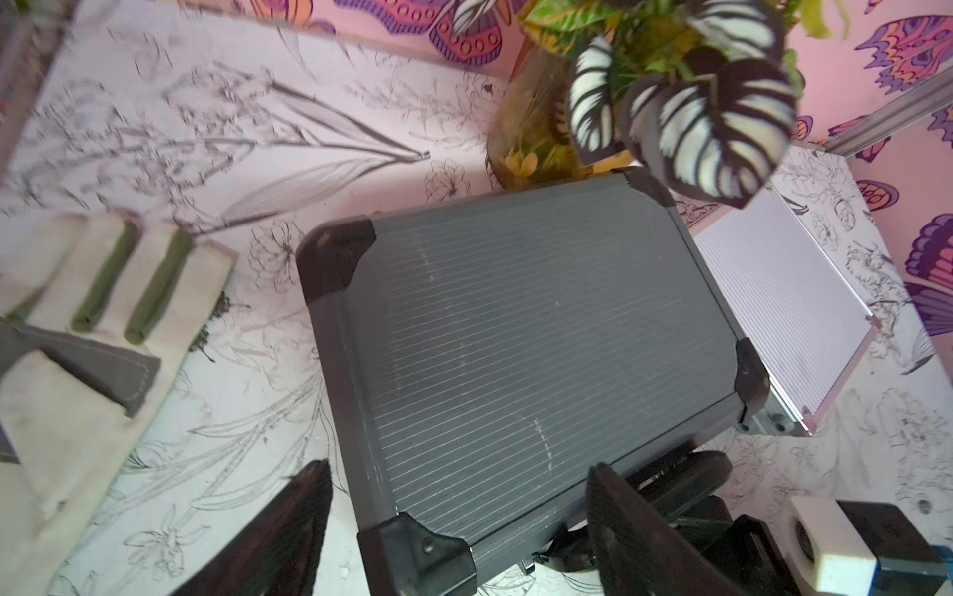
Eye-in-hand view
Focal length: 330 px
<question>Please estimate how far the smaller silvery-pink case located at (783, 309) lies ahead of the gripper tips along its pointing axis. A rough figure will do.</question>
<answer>25 centimeters from the fingertips.</answer>
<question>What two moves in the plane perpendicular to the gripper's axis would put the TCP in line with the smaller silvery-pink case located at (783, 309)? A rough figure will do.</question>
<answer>It's 35 centimeters to the right and 9 centimeters down.</answer>
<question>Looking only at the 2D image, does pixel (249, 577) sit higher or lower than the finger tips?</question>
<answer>Pixel (249, 577) is lower in the 2D image.</answer>
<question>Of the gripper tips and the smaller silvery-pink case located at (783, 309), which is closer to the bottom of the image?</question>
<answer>The gripper tips are closer to the bottom edge than the smaller silvery-pink case located at (783, 309).</answer>
